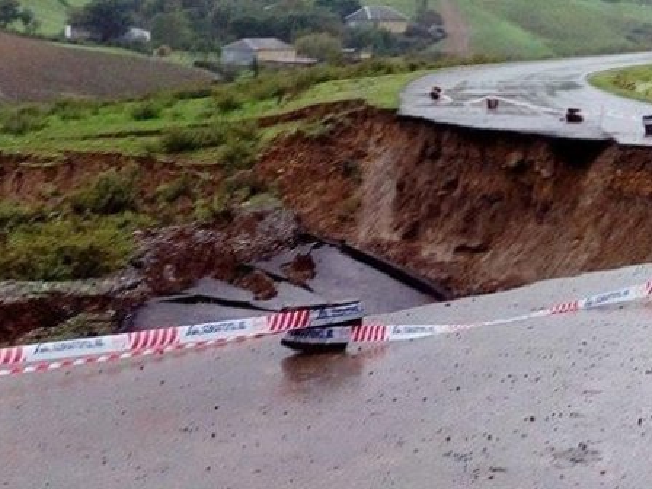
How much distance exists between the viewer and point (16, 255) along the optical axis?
16427mm

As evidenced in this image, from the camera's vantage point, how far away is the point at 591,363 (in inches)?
339

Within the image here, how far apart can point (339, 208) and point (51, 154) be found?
6.81 m

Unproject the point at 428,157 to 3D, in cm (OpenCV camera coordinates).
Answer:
(176, -148, 1918)

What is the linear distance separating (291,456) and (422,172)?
12.6 metres

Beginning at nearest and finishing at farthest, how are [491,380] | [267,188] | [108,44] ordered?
[491,380], [267,188], [108,44]

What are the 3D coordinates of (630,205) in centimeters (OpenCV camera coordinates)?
(393, -50, 1450)

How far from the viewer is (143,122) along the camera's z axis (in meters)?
25.8

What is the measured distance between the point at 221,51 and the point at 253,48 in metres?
2.88

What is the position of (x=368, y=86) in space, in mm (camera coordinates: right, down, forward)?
(966, -3559, 25177)

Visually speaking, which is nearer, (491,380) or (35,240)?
(491,380)

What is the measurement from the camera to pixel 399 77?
2759 centimetres

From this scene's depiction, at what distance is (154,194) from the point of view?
67.2 feet

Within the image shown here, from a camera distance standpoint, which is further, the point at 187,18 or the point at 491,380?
the point at 187,18

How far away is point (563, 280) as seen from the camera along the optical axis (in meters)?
12.4

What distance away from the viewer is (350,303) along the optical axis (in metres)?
9.52

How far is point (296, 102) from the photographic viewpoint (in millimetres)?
24897

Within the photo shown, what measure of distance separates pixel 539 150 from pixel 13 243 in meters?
8.26

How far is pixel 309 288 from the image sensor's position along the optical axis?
17.8 meters

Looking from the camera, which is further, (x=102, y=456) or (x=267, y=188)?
(x=267, y=188)

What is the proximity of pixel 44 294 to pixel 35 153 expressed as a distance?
336 inches

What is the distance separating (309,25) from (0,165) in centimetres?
5467

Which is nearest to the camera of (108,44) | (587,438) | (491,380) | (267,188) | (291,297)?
(587,438)
